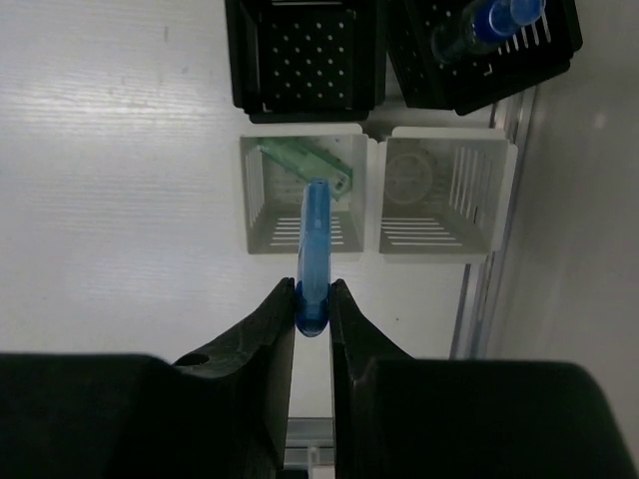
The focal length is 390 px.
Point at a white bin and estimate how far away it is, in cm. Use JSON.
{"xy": [444, 189], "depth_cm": 33.1}
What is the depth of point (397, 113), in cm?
32.6
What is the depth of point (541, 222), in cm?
36.4
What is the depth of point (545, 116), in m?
0.353
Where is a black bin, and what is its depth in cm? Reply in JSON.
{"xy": [310, 59], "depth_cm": 30.9}
